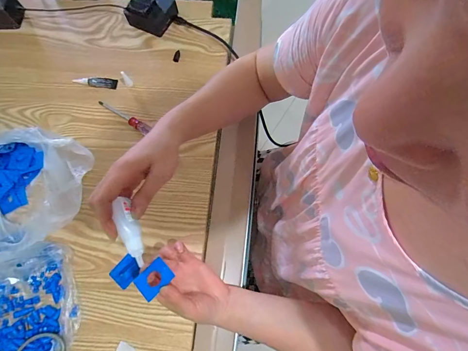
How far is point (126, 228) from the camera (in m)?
0.303
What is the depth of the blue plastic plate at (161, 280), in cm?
33.8
